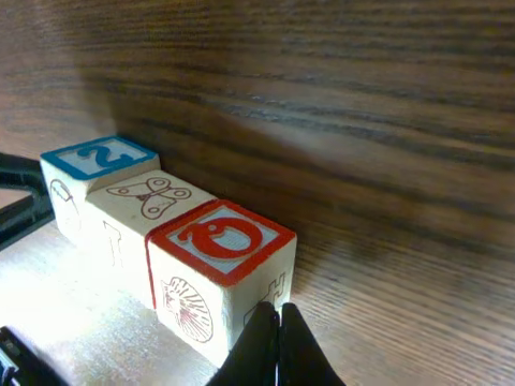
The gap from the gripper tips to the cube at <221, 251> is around 24 millimeters.
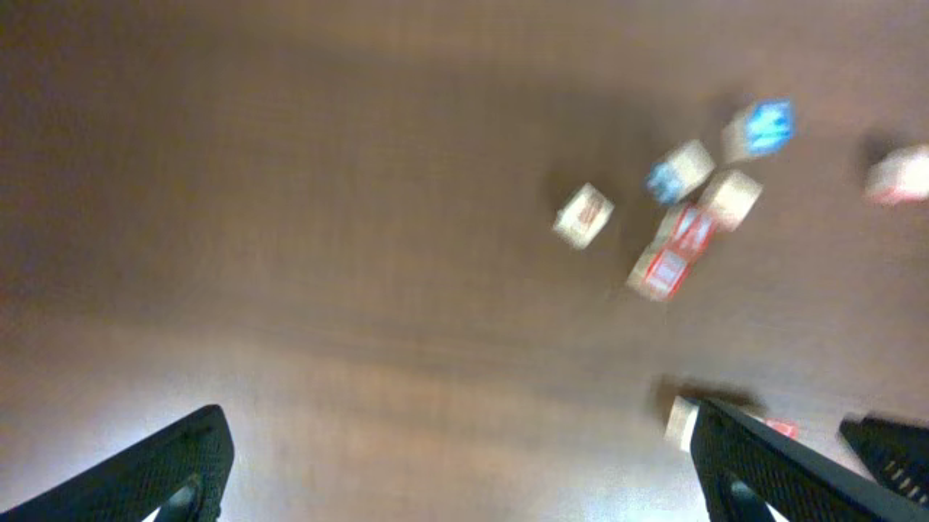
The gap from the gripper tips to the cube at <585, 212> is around 319 millimeters.
